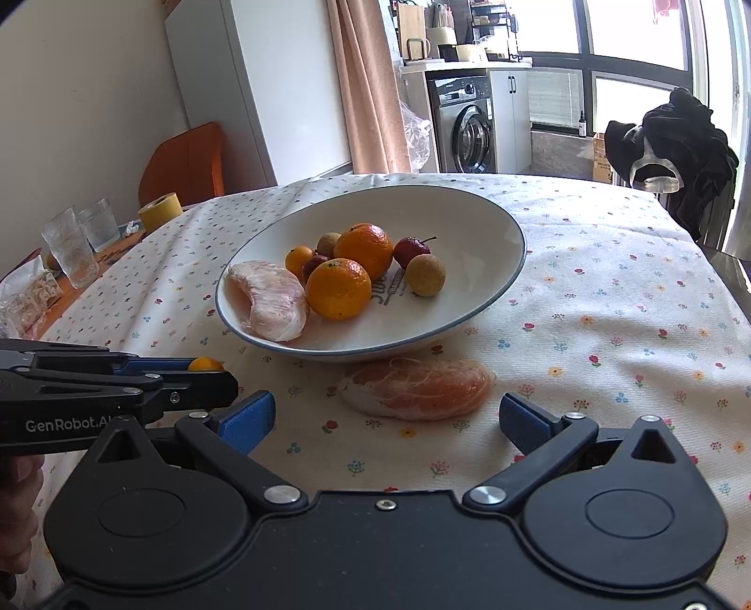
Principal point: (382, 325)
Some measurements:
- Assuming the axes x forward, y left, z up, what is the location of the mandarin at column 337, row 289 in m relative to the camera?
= 0.203, 0.028, 0.012
